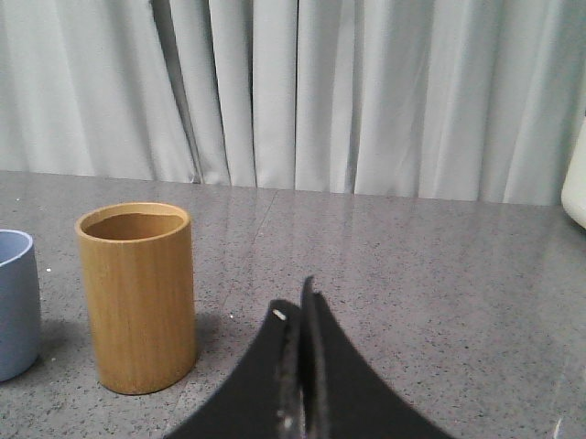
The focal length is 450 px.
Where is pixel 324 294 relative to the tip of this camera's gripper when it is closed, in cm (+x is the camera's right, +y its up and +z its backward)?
(3.5, -6.2, -37.8)

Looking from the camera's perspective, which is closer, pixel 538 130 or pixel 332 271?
pixel 332 271

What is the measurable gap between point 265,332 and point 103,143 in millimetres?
834

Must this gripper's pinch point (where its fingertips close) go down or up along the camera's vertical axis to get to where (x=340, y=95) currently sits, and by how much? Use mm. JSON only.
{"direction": "up", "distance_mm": 225}

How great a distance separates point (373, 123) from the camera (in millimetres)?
761

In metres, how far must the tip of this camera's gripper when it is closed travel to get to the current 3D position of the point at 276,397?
0.045

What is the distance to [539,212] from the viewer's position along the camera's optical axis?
749 mm

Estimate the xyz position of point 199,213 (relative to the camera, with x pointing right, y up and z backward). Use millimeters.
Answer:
(-142, -7, -704)

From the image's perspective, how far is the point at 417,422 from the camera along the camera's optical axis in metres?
0.064

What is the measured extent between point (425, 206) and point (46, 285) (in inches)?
22.39

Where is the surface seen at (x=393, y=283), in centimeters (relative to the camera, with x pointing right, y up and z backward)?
(11.9, -8.6, -52.2)

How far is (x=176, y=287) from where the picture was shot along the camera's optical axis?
0.337 meters

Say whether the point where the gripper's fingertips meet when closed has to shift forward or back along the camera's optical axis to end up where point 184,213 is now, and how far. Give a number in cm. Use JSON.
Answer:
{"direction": "forward", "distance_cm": 24.2}

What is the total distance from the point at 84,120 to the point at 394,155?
0.560 meters

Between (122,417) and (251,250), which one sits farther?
(251,250)

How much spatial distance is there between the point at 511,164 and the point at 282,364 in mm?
787

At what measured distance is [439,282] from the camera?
0.526 meters

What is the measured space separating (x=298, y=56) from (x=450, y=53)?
237mm

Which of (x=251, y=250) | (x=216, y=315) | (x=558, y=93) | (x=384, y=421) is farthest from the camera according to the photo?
(x=558, y=93)

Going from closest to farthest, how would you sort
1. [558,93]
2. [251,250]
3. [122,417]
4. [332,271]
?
[122,417] → [332,271] → [251,250] → [558,93]

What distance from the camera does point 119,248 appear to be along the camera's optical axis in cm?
30.6

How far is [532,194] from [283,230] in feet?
1.451

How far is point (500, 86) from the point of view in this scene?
0.728 m

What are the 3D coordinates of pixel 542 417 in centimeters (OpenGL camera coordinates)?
(18.8, -15.6, -33.9)

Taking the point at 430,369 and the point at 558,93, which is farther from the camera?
the point at 558,93

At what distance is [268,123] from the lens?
78.7 centimetres

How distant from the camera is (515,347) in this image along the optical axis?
1.367 ft
